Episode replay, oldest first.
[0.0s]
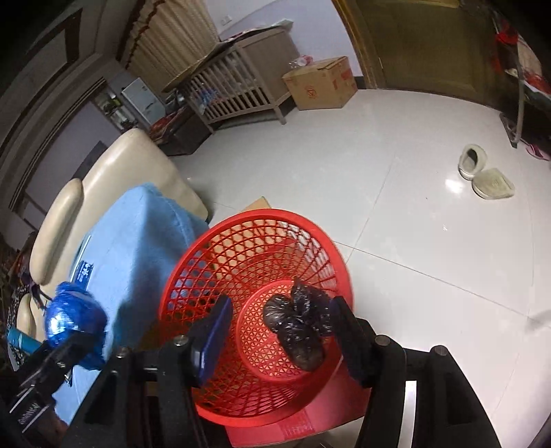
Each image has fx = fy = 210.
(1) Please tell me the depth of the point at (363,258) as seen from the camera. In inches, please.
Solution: 29.5 inches
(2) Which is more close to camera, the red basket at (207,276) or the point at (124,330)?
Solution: the point at (124,330)
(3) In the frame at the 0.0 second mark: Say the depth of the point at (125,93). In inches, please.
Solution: 102.9 inches
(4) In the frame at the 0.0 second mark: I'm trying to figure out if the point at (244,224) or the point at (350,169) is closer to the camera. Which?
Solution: the point at (244,224)
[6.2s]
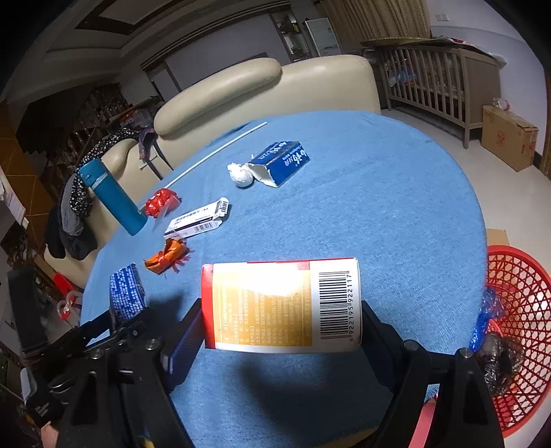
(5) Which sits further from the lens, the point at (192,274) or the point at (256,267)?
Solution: the point at (192,274)
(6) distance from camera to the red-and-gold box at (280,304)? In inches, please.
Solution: 3.7 inches
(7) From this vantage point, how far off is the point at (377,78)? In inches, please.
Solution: 67.2 inches
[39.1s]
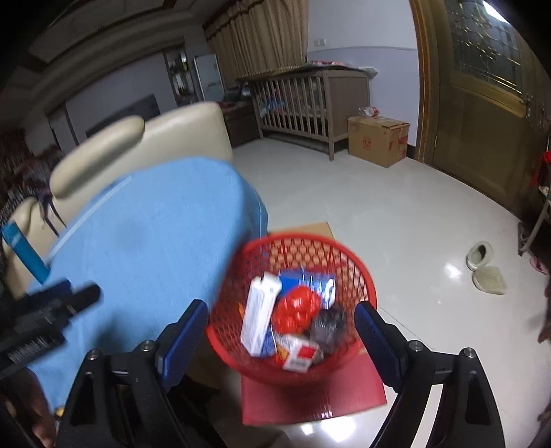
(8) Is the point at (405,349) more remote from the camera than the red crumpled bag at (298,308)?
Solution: no
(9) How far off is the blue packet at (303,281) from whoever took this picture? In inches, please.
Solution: 12.8 inches
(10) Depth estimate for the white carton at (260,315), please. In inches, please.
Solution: 11.4 inches
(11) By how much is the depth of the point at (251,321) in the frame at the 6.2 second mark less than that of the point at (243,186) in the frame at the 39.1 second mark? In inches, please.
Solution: 13.0 inches
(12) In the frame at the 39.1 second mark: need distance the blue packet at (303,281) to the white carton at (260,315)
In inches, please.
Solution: 3.4 inches
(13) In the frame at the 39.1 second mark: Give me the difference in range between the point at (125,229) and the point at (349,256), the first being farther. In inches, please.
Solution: 3.4 inches
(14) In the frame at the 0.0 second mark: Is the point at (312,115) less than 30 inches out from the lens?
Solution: no
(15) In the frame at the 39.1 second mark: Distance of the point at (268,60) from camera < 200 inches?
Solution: yes
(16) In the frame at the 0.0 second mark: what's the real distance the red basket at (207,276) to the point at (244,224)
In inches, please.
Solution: 3.9 inches
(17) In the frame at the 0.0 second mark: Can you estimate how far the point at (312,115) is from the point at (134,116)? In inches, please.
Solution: 164.2 inches
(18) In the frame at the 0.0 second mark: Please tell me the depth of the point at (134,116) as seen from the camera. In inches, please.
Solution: 125.2 inches
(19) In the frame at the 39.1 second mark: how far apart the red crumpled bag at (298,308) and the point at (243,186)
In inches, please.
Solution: 10.7 inches
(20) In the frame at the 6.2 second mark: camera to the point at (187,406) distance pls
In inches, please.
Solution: 5.6 inches
